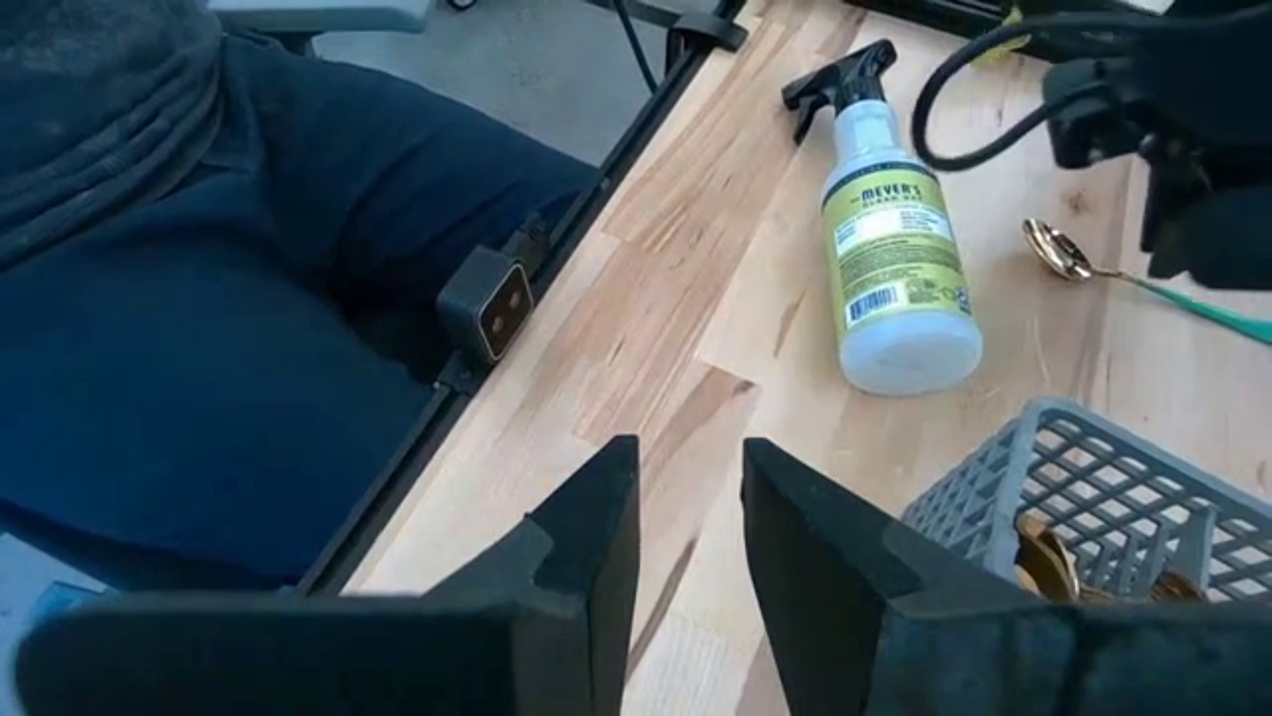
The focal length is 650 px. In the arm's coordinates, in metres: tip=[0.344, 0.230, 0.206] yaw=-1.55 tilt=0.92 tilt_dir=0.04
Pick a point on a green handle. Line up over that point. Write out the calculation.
Green handle: pixel (1239, 321)
Going straight down, the gripper lands at: (669, 649)
Gap right in the picture ~ 0.347 m
Gap up in the picture ~ 0.179 m
Picture right, in the arm's axes = (cos(yaw), sin(yaw)) = (cos(-1.55), sin(-1.55)) = (0.021, -1.000)
Picture up, in the arm's axes = (-sin(yaw), cos(yaw)) = (1.000, 0.021)
Move = gap right * picture right + gap up * picture up = 0.347 * (0.021, -1.000) + 0.179 * (1.000, 0.021) = (0.186, -0.343) m
Goal = tip + move = (0.344, 0.230) + (0.186, -0.343) = (0.530, -0.113) m
Length of the move = sqrt(0.186**2 + (-0.343)**2) = 0.390 m
Already lined up (within 0.02 m)? 0.390 >= 0.02, so no
